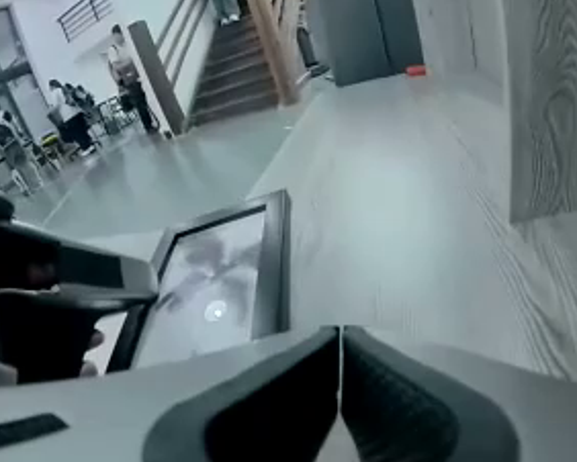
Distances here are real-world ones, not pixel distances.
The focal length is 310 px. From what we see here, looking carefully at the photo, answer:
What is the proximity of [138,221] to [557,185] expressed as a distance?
1.933 metres

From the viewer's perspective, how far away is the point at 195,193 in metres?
1.822

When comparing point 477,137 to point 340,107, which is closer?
point 477,137

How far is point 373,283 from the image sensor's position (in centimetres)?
23.7

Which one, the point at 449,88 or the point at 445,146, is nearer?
the point at 445,146

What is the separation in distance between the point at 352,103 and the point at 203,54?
3634mm

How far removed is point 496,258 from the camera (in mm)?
214

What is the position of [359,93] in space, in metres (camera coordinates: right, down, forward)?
(0.178, -0.358, 0.735)

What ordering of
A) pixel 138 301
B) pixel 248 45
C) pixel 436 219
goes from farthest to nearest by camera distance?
pixel 248 45 > pixel 436 219 > pixel 138 301

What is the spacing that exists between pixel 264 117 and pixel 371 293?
270.2cm

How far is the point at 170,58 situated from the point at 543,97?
379.4 centimetres

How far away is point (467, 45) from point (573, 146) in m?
0.611

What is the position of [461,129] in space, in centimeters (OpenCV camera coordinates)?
(25.5, -14.7, 39.5)

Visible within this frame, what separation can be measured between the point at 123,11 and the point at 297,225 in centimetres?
362.0

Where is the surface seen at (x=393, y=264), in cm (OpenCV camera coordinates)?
(8.5, 2.9, 24.3)

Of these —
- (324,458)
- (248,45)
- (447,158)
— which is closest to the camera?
(324,458)

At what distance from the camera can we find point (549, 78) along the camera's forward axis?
14.9cm

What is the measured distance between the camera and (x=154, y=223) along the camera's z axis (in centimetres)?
167.6

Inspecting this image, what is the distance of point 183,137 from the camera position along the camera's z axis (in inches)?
125.33

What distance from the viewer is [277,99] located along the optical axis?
9.333 feet

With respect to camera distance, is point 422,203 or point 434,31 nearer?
point 422,203

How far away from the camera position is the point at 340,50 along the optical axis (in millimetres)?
826

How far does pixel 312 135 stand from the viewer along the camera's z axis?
1.904ft
